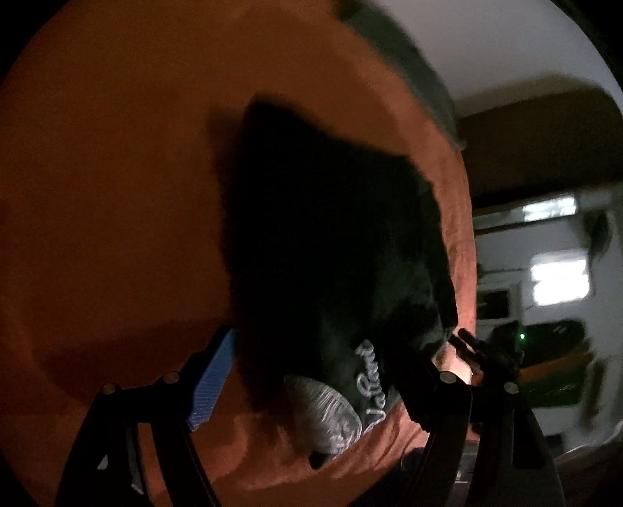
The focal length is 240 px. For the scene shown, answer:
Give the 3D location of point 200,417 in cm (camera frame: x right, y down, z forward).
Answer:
(-3.9, 5.4, 6.6)

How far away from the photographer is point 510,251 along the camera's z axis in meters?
1.984

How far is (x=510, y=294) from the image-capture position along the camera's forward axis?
2083 millimetres

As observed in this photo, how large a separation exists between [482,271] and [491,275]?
0.418 ft

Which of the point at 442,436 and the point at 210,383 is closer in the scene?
the point at 442,436

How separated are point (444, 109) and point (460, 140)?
0.403 ft

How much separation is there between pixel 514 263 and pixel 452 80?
2169 mm

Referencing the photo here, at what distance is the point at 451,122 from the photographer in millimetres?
549

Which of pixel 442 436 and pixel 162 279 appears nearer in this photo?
pixel 442 436

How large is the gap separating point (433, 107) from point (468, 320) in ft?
1.903

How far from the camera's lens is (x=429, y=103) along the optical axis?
1.557 feet

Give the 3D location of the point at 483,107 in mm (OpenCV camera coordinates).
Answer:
(1023, -921, 900)

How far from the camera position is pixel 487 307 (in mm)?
2311

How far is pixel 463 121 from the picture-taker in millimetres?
1065

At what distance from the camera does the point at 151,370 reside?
97 millimetres

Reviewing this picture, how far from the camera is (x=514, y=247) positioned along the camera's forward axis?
75.29 inches

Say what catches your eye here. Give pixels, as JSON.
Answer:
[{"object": "black garment", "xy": [331, 254]}]
